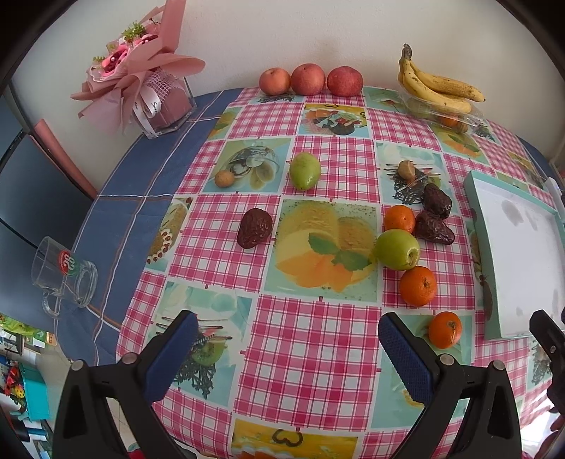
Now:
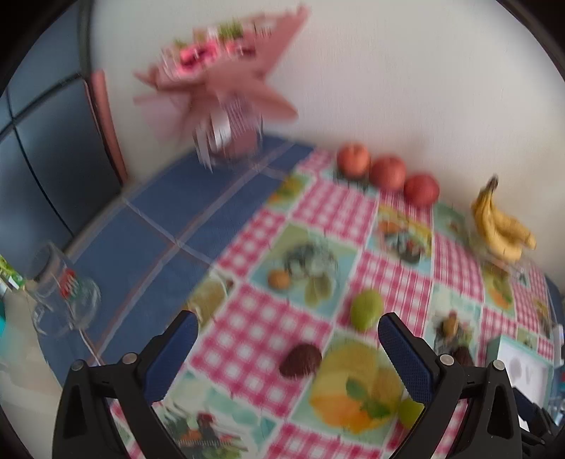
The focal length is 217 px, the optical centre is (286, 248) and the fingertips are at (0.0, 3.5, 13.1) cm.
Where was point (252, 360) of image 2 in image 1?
[217, 248]
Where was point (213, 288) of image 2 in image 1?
[177, 211]
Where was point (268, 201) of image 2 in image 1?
[209, 137]
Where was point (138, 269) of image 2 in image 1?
[119, 230]
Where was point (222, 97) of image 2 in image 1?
[142, 76]
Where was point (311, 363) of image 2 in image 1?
[261, 223]
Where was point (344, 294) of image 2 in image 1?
[285, 171]
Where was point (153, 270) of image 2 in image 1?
[129, 224]
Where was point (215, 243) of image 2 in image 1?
[173, 181]
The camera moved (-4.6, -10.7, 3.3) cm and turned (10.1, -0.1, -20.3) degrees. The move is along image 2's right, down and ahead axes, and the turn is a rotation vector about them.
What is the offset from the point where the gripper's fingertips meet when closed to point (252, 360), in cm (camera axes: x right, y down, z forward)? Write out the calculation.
Match in image 1: (217, 248)
Lens distortion: too large to triangulate
Depth ≈ 20.9 cm
Right of the camera ≈ -3.7 cm
Down from the camera ≈ 12.1 cm
Offset = (right, down, depth) - fingertips = (-3.7, 12.1, 20.9) - (0.0, 3.5, 13.1) = (-3.7, 8.6, 7.8) cm
Would closing now pinch that exact spot? no
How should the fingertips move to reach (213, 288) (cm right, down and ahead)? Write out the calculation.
Match in image 1: (177, 211)
Lens distortion: too large to triangulate
Depth ≈ 25.8 cm
Right of the camera ≈ -9.1 cm
Down from the camera ≈ 5.1 cm
Offset = (right, down, depth) - fingertips = (-9.1, 5.1, 25.8) - (0.0, 3.5, 13.1) = (-9.1, 1.6, 12.7) cm
Would closing now pinch that exact spot? no
